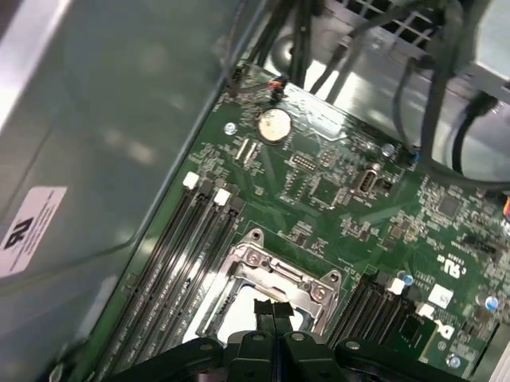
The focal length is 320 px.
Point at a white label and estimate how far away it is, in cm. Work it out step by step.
Location: (24, 236)
Opposite edges: (2, 276), (49, 187)
Size in pixels = sqrt((49 - 2)^2 + (276 - 187)^2) = 101 px
Real size: about 3.0 cm
Distance = focal length * real size / size in pixels = 320 * 3.0 / 101 = 9.5 cm
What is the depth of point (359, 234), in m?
0.202
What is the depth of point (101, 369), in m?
0.201
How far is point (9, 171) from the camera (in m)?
0.073
